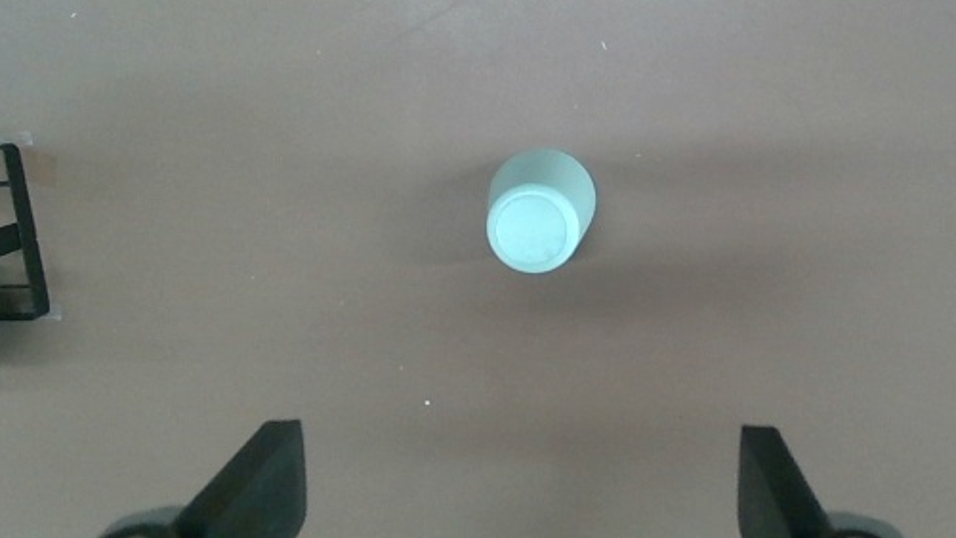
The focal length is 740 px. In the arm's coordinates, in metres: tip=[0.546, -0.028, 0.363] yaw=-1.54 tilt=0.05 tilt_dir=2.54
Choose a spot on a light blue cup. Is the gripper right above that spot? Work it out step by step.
Light blue cup: pixel (542, 191)
Spot straight below the gripper: (572, 194)
Offset right in the image: about -0.018 m
Offset up in the image: about 0.005 m
Image right, in the arm's axes = (cos(yaw), sin(yaw)) = (cos(-1.54), sin(-1.54)) = (0.031, -1.000)
Image up, in the arm's axes = (-sin(yaw), cos(yaw)) = (1.000, 0.031)
Move = offset right * image right + offset up * image up = -0.018 * (0.031, -1.000) + 0.005 * (1.000, 0.031) = (0.004, 0.018) m
New position = tip + move = (0.546, -0.028) + (0.004, 0.018) = (0.550, -0.010) m
Distance to move = sqrt(0.004^2 + 0.018^2) = 0.018 m
Lined up (within 0.02 m)? 0.018 < 0.02, so yes
